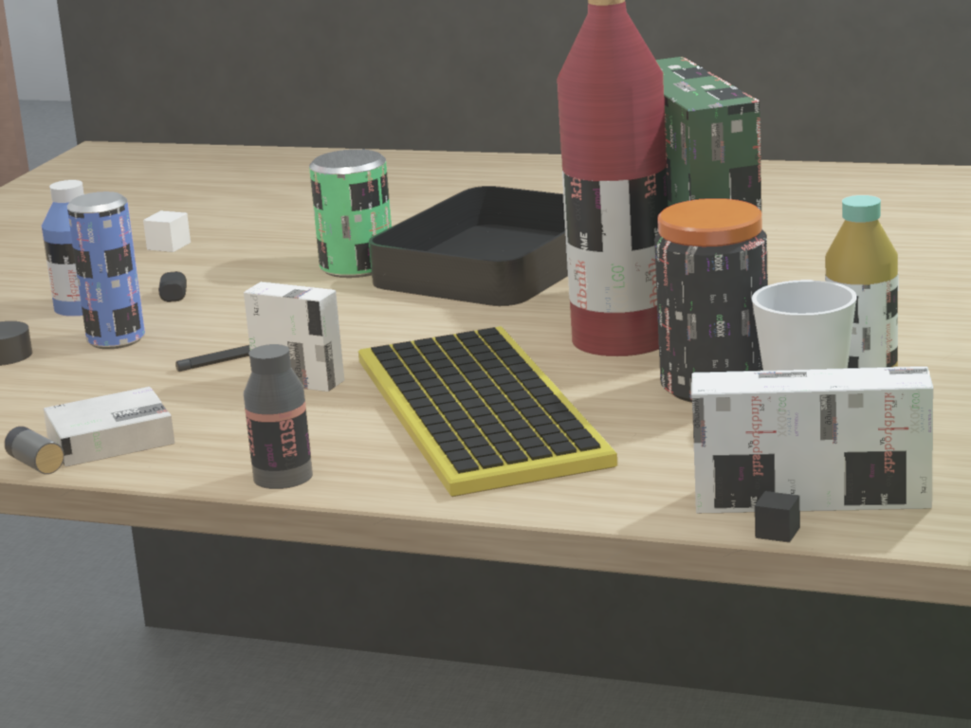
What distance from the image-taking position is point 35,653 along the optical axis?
2.802m

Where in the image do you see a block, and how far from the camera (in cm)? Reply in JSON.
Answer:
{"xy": [777, 517], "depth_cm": 144.4}

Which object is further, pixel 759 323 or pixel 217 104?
pixel 217 104

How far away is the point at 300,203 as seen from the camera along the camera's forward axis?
7.517ft

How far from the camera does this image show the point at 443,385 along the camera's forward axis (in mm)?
1719

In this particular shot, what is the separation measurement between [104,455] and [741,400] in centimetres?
51.9

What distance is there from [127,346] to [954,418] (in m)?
0.739

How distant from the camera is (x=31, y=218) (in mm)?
2307

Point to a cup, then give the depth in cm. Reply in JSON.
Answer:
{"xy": [804, 325], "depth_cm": 159.4}

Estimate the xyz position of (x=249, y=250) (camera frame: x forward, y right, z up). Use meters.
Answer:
(2.145, -0.239, 0.115)

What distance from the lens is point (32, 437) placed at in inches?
64.91

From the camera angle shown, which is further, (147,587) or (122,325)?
(147,587)

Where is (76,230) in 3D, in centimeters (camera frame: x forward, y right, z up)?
(186.2, -36.0, 11.7)

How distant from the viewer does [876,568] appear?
4.653ft

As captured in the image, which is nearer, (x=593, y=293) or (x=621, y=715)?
(x=593, y=293)

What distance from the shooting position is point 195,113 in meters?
2.540

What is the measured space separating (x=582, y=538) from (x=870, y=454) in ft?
0.683

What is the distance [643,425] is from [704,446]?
0.586 feet

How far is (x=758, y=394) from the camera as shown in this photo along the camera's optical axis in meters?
1.462
